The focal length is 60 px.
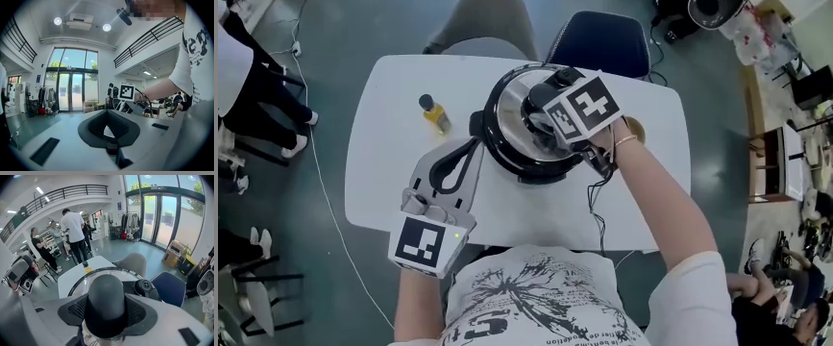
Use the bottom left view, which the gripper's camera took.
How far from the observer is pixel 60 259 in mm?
2606

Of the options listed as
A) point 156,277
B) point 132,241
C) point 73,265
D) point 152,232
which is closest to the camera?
point 156,277

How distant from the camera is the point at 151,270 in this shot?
5.230 ft

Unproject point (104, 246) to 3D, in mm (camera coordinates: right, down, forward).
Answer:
(-178, -820, 3374)

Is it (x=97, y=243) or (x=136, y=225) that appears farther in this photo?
(x=97, y=243)

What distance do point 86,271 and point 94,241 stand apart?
4.384m

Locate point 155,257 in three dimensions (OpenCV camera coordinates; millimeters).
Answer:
(2141, -171, 2083)

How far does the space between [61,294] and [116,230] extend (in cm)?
479.9

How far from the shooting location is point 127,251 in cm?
266.1

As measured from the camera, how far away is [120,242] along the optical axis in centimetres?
356.3

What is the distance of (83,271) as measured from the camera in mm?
642

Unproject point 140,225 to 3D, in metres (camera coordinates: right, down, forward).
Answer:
(1.998, -2.147, 2.970)

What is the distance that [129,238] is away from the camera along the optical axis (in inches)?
142.24

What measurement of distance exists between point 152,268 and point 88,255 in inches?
102.50

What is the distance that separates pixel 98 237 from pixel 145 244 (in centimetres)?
393.4

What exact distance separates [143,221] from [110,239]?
2.504m

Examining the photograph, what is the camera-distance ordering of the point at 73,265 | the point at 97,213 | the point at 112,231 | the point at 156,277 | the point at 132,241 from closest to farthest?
the point at 156,277, the point at 73,265, the point at 132,241, the point at 112,231, the point at 97,213

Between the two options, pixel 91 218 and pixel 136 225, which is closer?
pixel 136 225

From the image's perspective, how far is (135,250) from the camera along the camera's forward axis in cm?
271.6

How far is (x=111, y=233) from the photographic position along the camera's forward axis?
4408mm

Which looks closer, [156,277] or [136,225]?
[156,277]

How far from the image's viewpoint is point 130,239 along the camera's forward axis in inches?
142.70

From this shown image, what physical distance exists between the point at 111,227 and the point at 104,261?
4.302m
